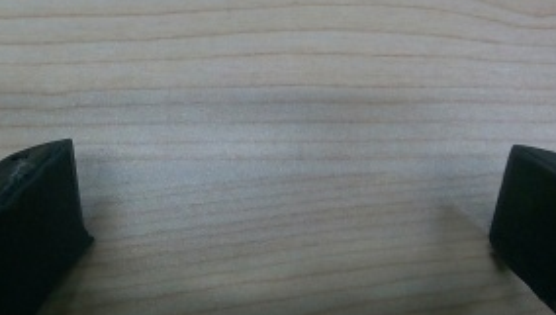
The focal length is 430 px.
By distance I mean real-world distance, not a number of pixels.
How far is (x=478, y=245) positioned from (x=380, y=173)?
0.027m

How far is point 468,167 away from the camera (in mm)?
108

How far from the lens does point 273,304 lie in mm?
92

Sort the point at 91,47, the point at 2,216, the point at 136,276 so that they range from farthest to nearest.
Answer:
the point at 91,47, the point at 136,276, the point at 2,216

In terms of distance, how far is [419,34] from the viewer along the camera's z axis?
123mm

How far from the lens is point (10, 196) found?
6.3 cm

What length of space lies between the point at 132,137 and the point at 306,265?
0.053 meters

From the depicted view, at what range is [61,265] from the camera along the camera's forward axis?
0.076m

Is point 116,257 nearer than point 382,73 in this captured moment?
Yes

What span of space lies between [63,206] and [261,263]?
4.3 cm

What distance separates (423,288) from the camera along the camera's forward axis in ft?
0.315

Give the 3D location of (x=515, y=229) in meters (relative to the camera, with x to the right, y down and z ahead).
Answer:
(0.043, 0.013, 0.081)

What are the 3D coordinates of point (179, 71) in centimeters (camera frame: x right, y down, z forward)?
(-2.7, -2.4, 11.4)

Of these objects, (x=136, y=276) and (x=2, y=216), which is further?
(x=136, y=276)

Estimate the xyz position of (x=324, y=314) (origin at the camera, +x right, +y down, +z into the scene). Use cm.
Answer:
(1.0, 3.3, 9.2)

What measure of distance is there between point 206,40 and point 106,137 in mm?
39

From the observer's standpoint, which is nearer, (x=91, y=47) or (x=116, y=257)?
(x=116, y=257)

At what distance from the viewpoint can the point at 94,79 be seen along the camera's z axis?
0.111m

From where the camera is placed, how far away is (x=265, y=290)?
3.68 inches

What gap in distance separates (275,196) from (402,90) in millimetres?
45

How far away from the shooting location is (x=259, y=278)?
0.309ft

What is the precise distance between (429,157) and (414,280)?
0.101ft

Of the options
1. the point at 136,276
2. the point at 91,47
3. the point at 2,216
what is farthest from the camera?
the point at 91,47
